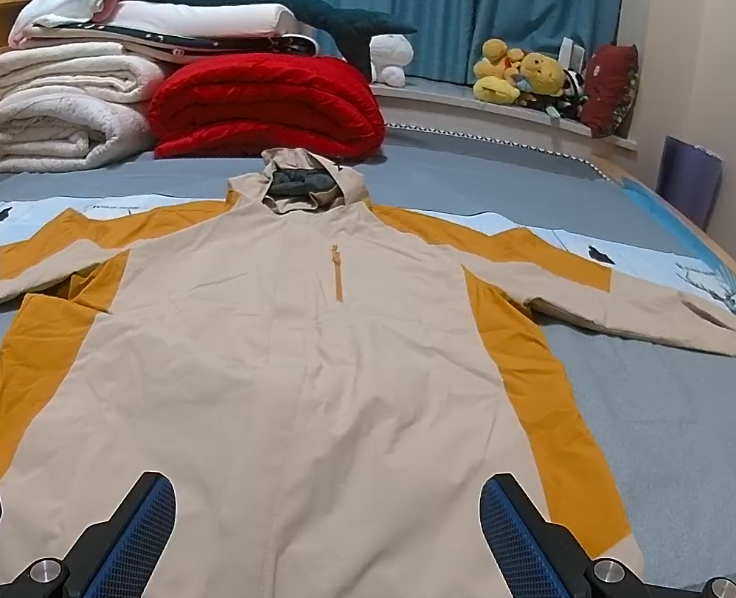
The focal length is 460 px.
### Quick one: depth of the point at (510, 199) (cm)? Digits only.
97.4

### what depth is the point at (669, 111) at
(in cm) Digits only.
132.9

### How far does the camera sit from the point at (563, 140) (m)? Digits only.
1.477

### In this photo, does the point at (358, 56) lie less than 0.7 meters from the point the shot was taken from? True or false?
false

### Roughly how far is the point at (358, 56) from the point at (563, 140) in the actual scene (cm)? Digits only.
80.1

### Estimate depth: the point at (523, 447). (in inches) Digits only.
14.0

